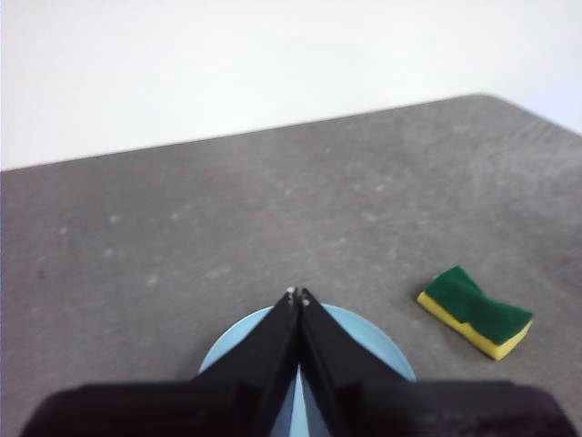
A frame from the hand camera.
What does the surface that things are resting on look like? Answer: It is a dark grey surface with some lighter specks on it.
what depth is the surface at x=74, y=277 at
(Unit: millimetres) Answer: approximately 501 mm
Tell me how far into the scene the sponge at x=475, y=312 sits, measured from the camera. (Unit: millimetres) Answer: approximately 458 mm
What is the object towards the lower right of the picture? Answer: It is a sponge with a green layer on top and a yellow layer below.
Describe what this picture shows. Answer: A dark gripper reaches over a light blue round plate on a grey surface, with a green and yellow sponge off to the right.
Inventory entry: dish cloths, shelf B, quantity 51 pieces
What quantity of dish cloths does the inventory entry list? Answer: 51 pieces
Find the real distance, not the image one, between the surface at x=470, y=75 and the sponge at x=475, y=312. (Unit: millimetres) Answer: approximately 817 mm
